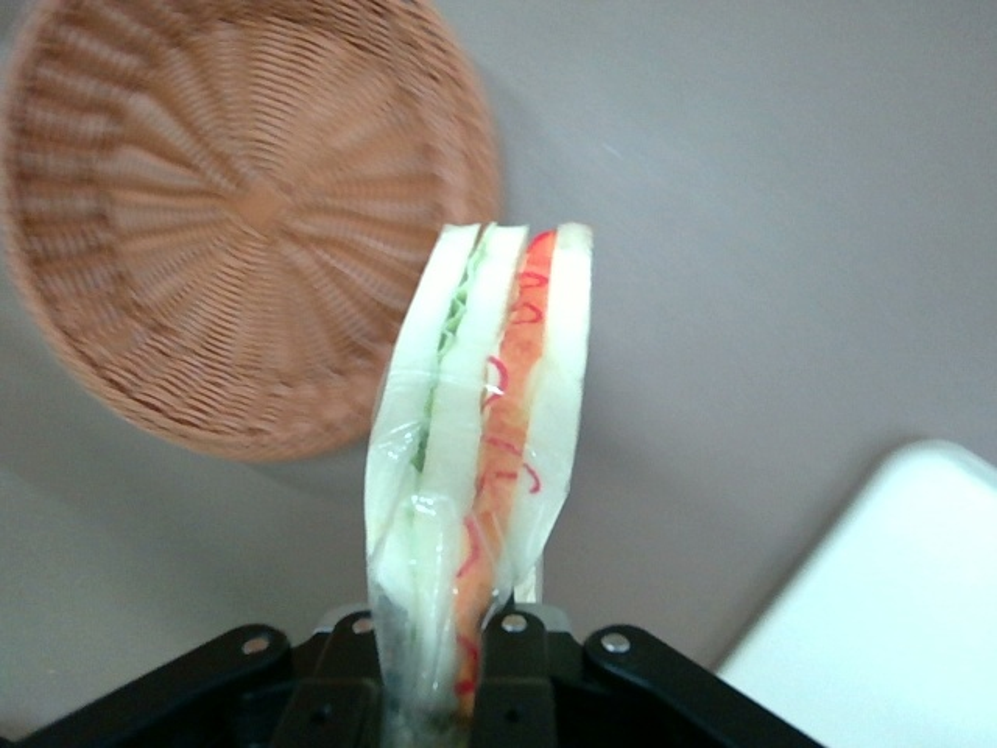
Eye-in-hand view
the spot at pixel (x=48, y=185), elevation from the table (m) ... 0.036
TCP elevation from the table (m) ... 0.228
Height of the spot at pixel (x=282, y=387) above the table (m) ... 0.017
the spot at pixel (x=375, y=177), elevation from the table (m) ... 0.015
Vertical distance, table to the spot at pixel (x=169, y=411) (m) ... 0.047
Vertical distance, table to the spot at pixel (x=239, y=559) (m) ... 0.000
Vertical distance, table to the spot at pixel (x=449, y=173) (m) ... 0.029
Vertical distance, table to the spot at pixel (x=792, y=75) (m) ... 0.000
